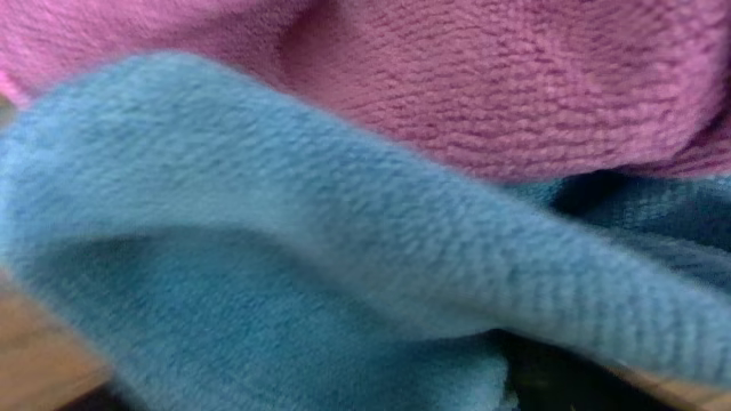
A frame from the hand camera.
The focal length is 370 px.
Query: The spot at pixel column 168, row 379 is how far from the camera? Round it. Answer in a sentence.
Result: It's roughly 7 cm from the lens.
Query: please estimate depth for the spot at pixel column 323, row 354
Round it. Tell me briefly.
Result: Maybe 7 cm.
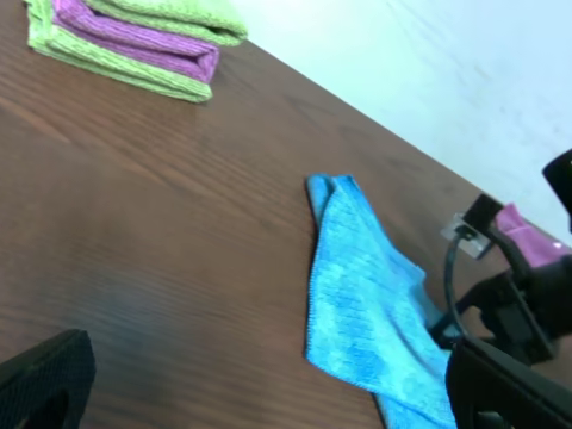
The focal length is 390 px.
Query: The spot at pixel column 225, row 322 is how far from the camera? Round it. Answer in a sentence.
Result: It's roughly 26 cm from the lens.
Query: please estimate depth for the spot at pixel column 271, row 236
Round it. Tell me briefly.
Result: Maybe 34 cm.
